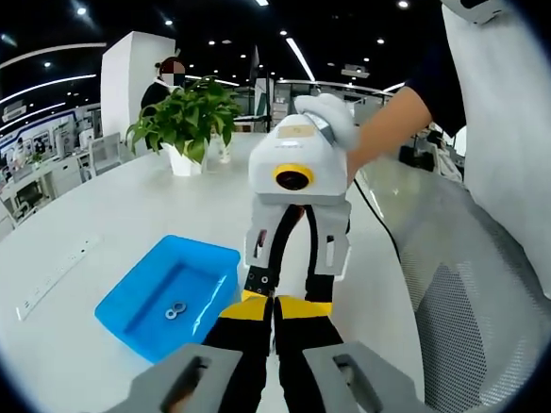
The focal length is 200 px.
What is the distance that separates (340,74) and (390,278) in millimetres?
6160

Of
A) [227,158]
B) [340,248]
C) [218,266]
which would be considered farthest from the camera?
[227,158]

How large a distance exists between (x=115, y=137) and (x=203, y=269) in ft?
8.294

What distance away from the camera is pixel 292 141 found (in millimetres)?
121

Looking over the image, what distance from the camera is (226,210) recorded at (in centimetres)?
43.8

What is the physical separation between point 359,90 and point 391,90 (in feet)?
3.606

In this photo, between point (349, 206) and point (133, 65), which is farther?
point (133, 65)

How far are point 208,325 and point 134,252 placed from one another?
0.223 meters

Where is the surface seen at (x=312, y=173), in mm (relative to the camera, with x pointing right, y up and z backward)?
(25, 22, -129)

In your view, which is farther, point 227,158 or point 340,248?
point 227,158

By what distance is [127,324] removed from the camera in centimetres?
16.0

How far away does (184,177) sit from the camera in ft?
2.075

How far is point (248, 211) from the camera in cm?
43.7

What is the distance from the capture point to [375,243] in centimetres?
34.0

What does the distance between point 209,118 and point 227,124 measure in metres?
0.065

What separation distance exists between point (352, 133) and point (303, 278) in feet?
0.688

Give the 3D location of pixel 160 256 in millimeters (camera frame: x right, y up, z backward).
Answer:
(-161, -70, -241)

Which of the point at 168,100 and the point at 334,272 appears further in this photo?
the point at 168,100

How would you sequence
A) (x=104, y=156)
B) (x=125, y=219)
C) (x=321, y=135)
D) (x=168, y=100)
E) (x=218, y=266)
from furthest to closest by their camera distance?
(x=104, y=156), (x=168, y=100), (x=125, y=219), (x=218, y=266), (x=321, y=135)

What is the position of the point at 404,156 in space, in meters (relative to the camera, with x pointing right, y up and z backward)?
(3.307, 1.291, -4.225)

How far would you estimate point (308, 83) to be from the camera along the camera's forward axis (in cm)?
501.0

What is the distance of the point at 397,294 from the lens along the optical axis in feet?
0.754

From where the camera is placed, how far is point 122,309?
16.1 centimetres
